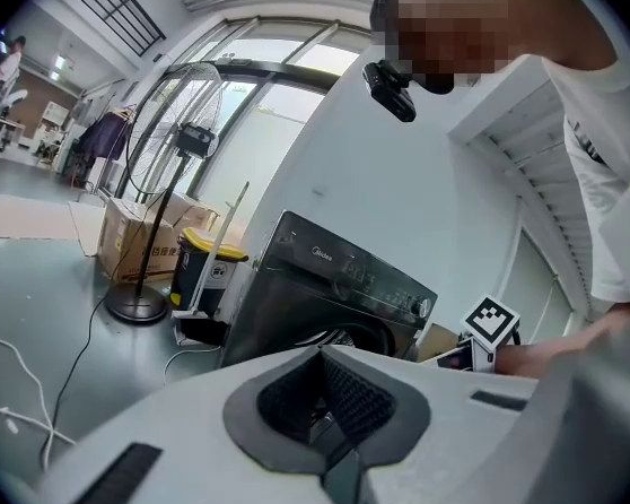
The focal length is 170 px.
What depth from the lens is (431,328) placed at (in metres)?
1.208

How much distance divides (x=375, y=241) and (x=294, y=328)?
1.054m

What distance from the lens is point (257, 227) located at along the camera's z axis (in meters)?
1.284

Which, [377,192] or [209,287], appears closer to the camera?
[209,287]

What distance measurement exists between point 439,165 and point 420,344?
1.563 m

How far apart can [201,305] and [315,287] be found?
1.057 m

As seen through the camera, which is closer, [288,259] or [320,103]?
[288,259]

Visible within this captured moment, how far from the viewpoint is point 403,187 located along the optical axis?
1241 mm

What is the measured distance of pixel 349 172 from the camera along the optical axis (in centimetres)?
126.1

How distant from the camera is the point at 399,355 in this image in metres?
0.510

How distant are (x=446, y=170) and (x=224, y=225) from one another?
179.8 cm

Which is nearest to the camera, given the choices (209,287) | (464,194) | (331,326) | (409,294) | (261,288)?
(261,288)

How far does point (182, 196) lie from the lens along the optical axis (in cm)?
126.9

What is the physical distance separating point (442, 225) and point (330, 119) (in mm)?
1300

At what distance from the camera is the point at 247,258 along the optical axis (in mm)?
1190

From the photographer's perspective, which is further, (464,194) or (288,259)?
(464,194)

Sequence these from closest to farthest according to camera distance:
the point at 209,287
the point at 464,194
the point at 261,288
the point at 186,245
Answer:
the point at 261,288 → the point at 186,245 → the point at 209,287 → the point at 464,194

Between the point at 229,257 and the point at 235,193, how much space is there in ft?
2.948

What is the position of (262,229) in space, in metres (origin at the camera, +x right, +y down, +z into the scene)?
(-0.404, -0.172, 1.283)

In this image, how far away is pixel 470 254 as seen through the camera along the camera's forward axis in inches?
47.86

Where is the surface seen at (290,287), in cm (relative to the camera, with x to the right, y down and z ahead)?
(-5.1, 7.4, 34.9)

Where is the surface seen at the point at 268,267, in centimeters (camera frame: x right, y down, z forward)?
(-9.3, 3.0, 33.1)

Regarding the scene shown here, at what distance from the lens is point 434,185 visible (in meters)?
1.229
